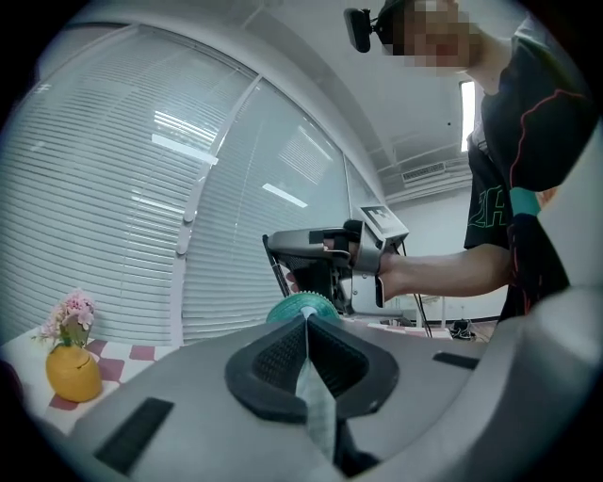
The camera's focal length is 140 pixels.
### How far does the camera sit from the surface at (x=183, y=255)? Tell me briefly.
I'd say 0.33 metres.

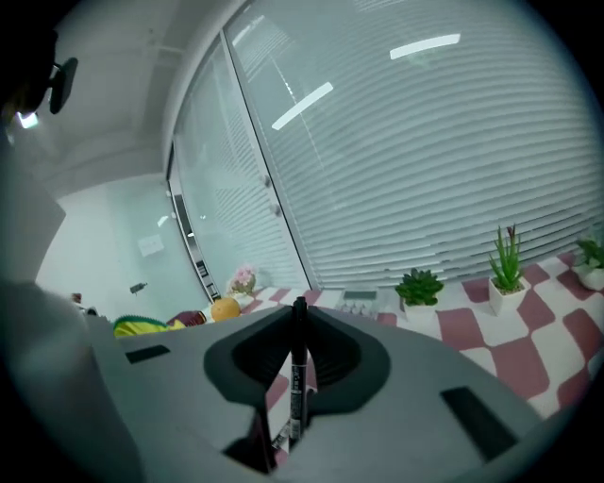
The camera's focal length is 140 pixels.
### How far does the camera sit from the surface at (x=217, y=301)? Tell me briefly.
I'd say 0.41 metres.

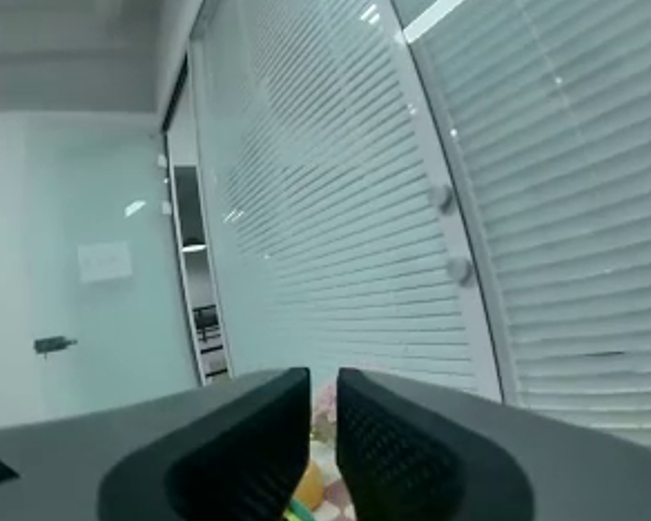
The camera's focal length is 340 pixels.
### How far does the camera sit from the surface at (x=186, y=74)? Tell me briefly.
I'd say 1.59 metres.

